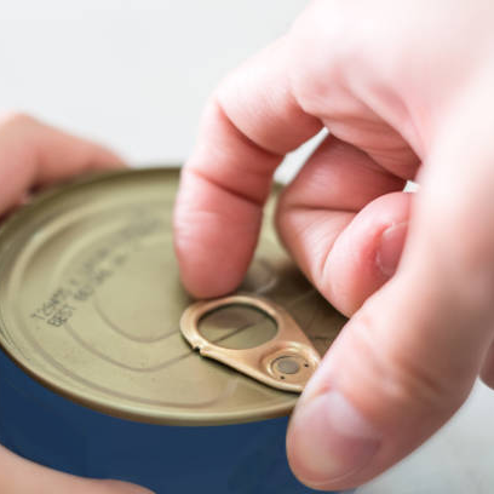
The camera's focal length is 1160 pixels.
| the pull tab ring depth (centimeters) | 21.5 |
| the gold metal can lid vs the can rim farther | gold metal can lid |
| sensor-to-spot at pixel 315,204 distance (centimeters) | 22.7 |
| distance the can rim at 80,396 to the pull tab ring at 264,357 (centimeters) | 3.7 |
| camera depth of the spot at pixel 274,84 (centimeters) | 21.5 |
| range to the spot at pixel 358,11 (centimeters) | 19.0 |
